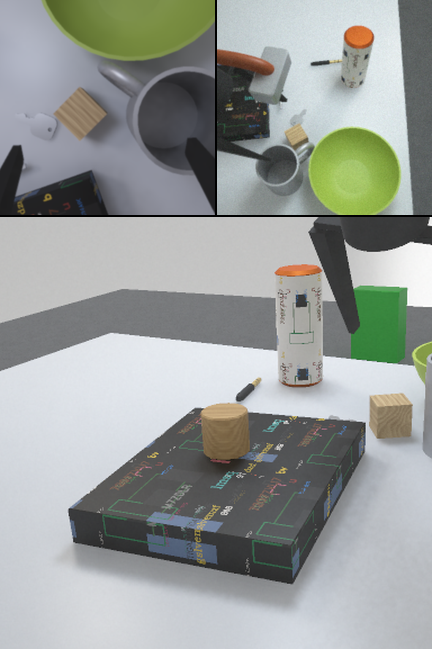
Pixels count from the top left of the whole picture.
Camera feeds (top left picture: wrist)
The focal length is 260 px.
Input: Measured only along the gripper's pointing direction, how far away from the fingertips is the key near (39, 124)? Answer in cm.
Output: 9.0cm
Input: Along the tool's pointing axis, how far past the tip is the block near (80, 113)? Answer in cm.
Output: 6.6cm
Input: Could you estimate how far the mug near (180, 113) is from the fingertips of the gripper? Answer in cm.
Output: 11.4cm
Input: do i go right to grab the key near (39, 124)?
Output: no
Input: Tell me whether the block near (80, 113) sits left of the fingers.
Output: yes
